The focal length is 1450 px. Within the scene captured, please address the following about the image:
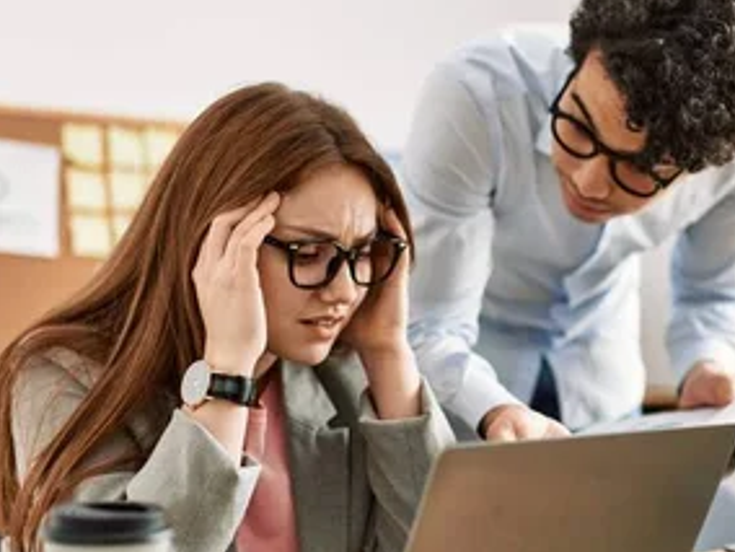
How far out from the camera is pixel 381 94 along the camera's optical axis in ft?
14.5

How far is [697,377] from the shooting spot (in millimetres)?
1857

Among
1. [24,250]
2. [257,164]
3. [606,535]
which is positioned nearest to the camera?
[606,535]

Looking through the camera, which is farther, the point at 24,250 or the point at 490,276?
the point at 24,250

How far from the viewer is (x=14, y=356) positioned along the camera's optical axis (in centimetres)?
148

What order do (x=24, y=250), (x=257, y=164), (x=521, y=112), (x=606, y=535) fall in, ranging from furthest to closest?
(x=24, y=250) > (x=521, y=112) > (x=257, y=164) > (x=606, y=535)

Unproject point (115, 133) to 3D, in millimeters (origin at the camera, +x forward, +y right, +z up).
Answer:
(3908, -657, 372)

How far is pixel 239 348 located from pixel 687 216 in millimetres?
1034

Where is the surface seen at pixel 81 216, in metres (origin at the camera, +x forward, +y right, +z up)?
(3.83, -0.73, 0.15)

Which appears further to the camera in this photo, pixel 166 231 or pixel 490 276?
pixel 490 276

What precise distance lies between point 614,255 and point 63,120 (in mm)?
1969

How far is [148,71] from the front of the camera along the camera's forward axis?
4007mm

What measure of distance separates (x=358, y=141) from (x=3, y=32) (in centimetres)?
244

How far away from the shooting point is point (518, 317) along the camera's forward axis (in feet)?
7.92

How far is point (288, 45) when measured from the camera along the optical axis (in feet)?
13.9

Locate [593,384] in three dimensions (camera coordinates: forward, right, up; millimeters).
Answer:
(2425, 383, -184)

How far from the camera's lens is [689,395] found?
1864 millimetres

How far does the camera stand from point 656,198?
6.14 feet

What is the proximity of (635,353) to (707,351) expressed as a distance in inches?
14.3

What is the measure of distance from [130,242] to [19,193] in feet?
7.44

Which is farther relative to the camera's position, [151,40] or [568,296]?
[151,40]

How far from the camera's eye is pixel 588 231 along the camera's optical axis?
2221mm

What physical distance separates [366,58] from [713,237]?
220cm
